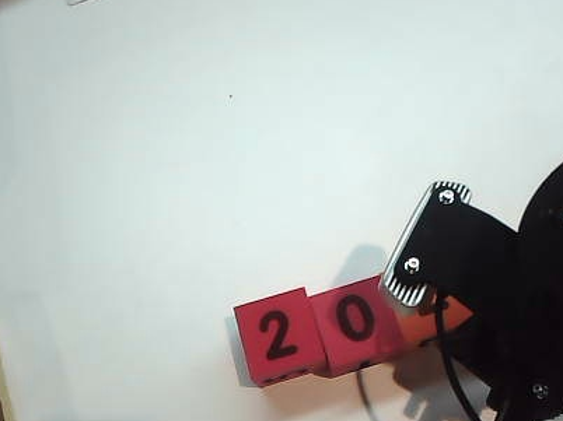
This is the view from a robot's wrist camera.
(1) Depth of pixel (422, 155) from the viewer?
Solution: 20.1 inches
(2) Is the camera more than 18 inches away from pixel (475, 273)?
Solution: No
(3) What's nearer the camera in this picture, pixel (338, 129) or pixel (541, 210)?
Solution: Pixel (541, 210)
(4) Identify the one closer to the camera: pixel (475, 179) or pixel (549, 263).
Solution: Pixel (549, 263)
